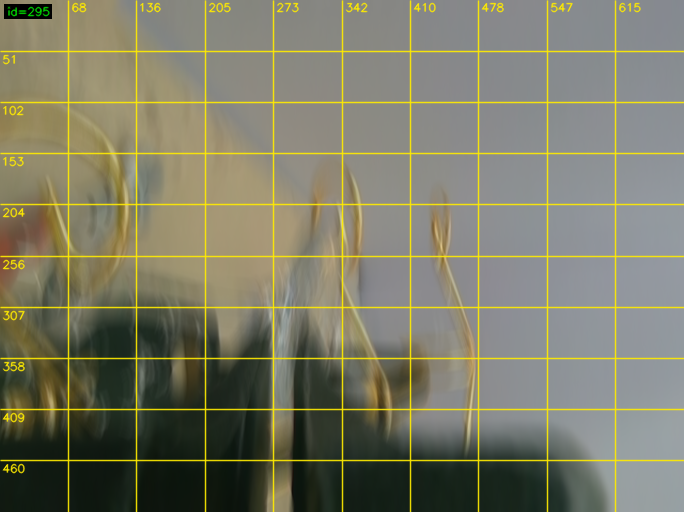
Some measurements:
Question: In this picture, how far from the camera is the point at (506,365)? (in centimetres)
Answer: Maybe 99.8 cm.

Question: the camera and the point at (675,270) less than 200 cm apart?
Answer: Yes

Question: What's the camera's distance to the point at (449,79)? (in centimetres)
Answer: 54.0 cm, roughly.

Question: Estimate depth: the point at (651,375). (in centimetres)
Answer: Somewhere near 91.4 cm.

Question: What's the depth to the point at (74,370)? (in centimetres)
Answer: Approximately 32.6 cm.

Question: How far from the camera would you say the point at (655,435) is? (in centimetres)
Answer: I'd say 87.8 cm.

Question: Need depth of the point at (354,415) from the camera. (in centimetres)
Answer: That's 8.0 cm.

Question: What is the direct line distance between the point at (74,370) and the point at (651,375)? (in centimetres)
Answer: The distance is about 99.7 cm.

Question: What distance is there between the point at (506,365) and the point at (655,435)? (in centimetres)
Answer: Straight line: 27.8 cm.

